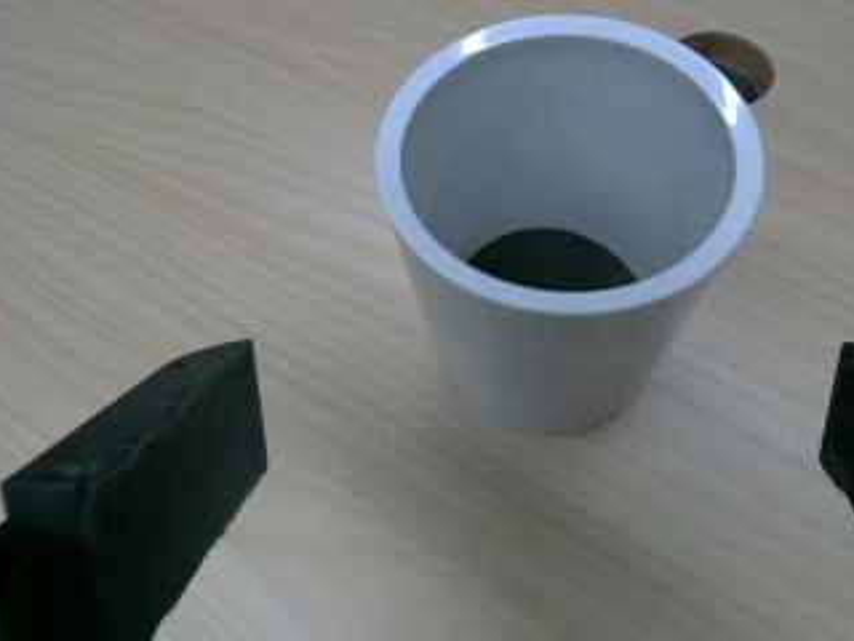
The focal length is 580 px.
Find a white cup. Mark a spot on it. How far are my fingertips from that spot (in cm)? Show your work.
Where the fingertips would meet: pixel (535, 353), depth ~ 11.2 cm
White cup: pixel (567, 126), depth ~ 17.2 cm
Forward = object depth - fingertip depth = 17.2 - 11.2 = 6.0 cm
Right of the fingertips ~ 1.4 cm
Down from the fingertips ~ -6.4 cm
Straight-line distance = sqrt(forward**2 + right**2 + down**2) = sqrt(6.0**2 + 1.4**2 + (-6.4)**2) = 8.9 cm
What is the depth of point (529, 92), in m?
0.160
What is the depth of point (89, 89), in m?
0.283
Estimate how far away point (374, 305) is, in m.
0.223
